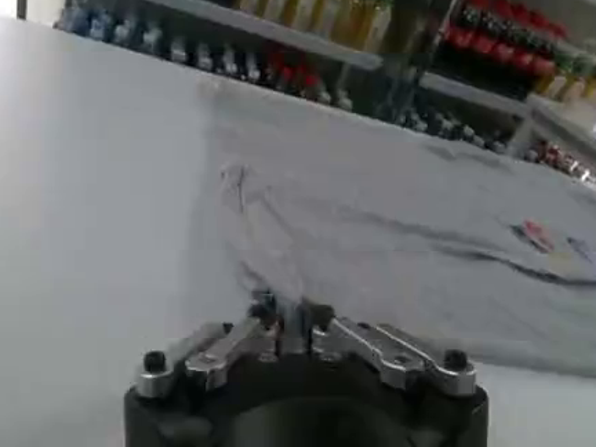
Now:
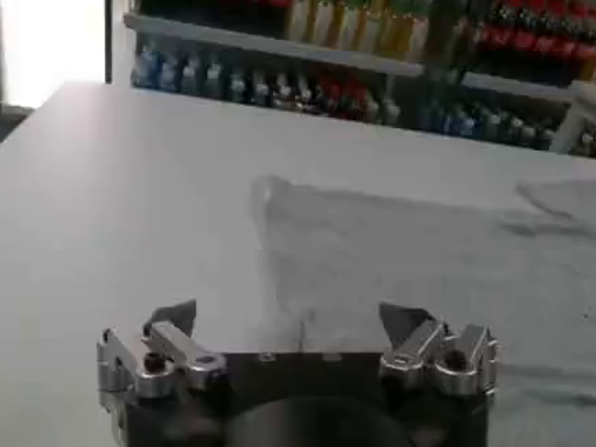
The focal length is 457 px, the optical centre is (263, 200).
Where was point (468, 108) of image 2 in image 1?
[421, 110]
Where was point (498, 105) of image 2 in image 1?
[452, 111]
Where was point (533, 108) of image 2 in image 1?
[485, 118]
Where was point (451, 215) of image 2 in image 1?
[416, 228]
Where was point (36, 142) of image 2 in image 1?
out of view
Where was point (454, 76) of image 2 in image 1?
[412, 74]
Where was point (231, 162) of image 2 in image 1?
[126, 127]
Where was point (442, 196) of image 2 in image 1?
[404, 201]
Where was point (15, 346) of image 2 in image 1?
out of view
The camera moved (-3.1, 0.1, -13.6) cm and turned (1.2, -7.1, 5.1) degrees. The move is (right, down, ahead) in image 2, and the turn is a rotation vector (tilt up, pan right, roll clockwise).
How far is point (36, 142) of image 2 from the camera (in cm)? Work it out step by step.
In image 1: out of view, so can't triangulate
Estimated depth ≈ 46.6 cm
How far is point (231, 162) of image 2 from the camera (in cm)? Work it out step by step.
In image 1: (126, 127)
Lens distortion: small
Corrected for the turn = (126, 127) rotated by (-1.2, 7.1, -5.1) degrees = (181, 148)
Parallax in x = 181 − 231 = -50 px
Pixels from centre = 181 − 263 = -82 px
Depth = (focal length × move right − pixels from centre × move ahead) / parallax = (457 × (-3.1) − (-82) × (-13.6)) / (-50) = (-1416.7 − 1115.2) / (-50) = -2531.9 / (-50) = 50.6 cm
